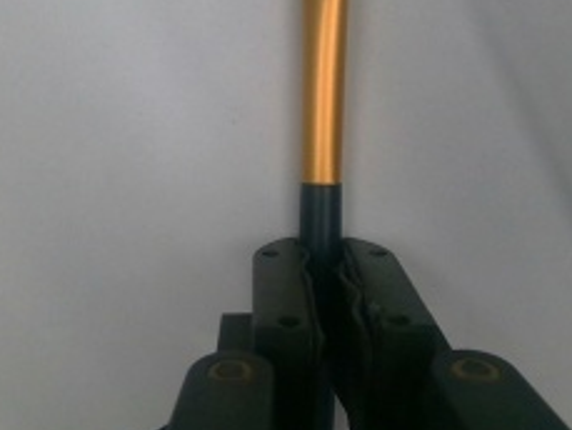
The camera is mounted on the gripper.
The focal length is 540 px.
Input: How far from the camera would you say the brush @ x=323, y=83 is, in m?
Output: 0.094 m
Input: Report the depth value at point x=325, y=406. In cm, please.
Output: 9.0 cm
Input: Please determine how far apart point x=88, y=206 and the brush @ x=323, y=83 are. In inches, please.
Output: 2.0 in
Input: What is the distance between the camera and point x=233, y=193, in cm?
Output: 10.4 cm
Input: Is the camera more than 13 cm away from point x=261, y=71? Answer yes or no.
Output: no
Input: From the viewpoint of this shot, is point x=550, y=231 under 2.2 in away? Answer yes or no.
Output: no
